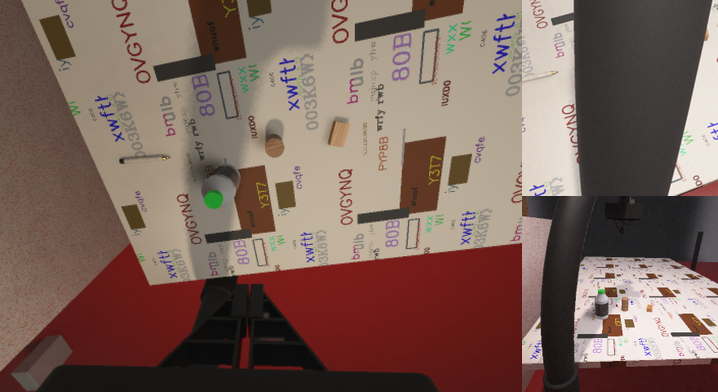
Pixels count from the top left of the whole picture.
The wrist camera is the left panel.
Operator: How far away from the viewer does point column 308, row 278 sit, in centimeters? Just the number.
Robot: 136.3
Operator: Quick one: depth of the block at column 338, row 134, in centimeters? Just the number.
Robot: 43.2
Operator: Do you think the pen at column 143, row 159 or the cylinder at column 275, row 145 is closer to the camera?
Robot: cylinder
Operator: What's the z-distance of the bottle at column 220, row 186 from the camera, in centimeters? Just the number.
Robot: 38.8
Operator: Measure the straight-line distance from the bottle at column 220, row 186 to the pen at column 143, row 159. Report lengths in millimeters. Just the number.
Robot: 206
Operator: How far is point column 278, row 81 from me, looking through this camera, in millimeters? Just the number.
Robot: 418
